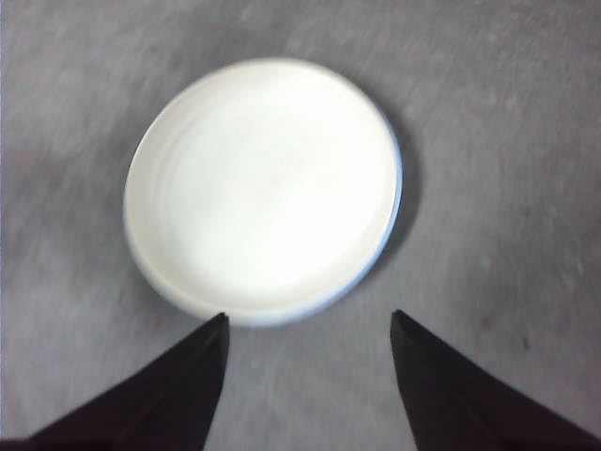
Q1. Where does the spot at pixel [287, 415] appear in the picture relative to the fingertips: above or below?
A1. below

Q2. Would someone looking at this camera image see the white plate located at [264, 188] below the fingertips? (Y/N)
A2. N

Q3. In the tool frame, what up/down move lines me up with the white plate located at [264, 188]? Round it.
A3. 0.02 meters down

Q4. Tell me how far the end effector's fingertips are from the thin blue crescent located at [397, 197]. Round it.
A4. 0.17 meters

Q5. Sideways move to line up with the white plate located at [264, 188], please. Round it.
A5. 0.03 meters left

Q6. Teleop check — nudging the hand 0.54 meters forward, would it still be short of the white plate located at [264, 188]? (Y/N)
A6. N

